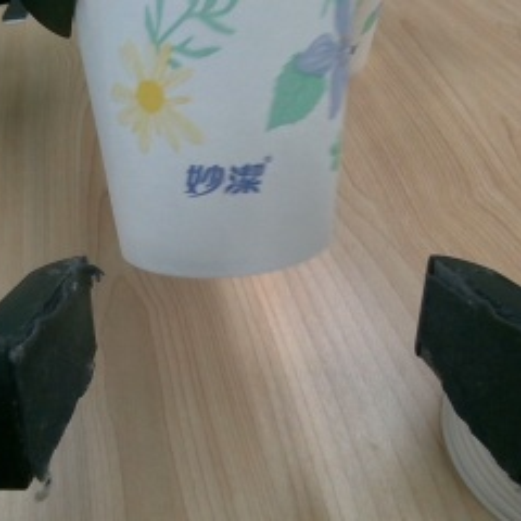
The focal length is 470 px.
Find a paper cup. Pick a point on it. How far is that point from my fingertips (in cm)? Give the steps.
Where the fingertips would meet: at (255, 287), depth ≈ 11.2 cm
Paper cup: at (218, 74), depth ≈ 9.0 cm
Ahead = object depth − fingertip depth = 9.0 − 11.2 = -2.2 cm
Right of the fingertips ≈ -0.9 cm
Down from the fingertips ≈ -4.2 cm
Total distance = √(ahead² + right² + down²) = √((-2.2)² + (-0.9)² + (-4.2)²) = 4.8 cm
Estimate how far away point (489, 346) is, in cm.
7.6
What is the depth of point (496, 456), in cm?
7.6
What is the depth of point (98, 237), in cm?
24.1
